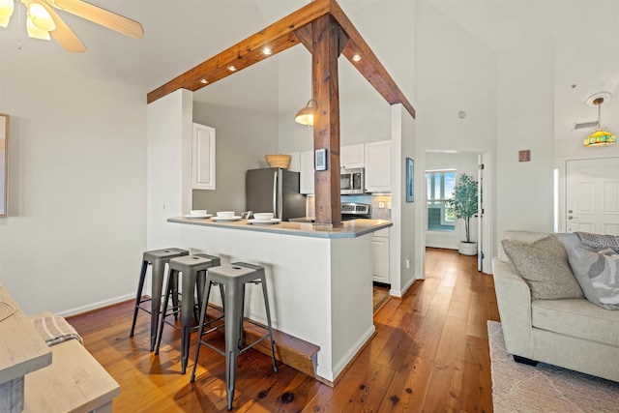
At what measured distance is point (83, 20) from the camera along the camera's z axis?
270 cm

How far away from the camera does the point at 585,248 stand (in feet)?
7.02

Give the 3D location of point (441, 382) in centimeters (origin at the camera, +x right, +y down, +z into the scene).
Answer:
(90, 120, 186)

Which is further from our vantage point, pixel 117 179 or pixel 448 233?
pixel 448 233

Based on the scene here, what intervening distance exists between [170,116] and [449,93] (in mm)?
4034

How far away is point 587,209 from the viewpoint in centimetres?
548

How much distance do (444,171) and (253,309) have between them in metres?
6.17

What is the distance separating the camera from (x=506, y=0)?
3.52 metres

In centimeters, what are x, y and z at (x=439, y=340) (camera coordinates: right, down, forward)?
(115, 119, 241)

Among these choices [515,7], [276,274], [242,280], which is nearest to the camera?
[242,280]

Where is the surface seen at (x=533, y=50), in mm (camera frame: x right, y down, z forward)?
(3281, -2282, 3990)

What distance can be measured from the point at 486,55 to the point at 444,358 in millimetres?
4432

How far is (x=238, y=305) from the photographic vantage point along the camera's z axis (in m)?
1.76

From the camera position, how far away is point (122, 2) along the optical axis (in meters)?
2.80

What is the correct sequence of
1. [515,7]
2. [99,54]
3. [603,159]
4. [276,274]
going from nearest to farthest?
[276,274] < [99,54] < [515,7] < [603,159]

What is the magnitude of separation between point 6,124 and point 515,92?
6194 mm

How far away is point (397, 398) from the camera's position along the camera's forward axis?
5.61ft

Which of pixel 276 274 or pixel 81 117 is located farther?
pixel 81 117

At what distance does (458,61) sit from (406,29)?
98 cm

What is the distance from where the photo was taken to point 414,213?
4.10 m

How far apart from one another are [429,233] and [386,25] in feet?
16.1

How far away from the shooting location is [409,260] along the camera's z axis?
152 inches

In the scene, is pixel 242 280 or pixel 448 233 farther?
pixel 448 233
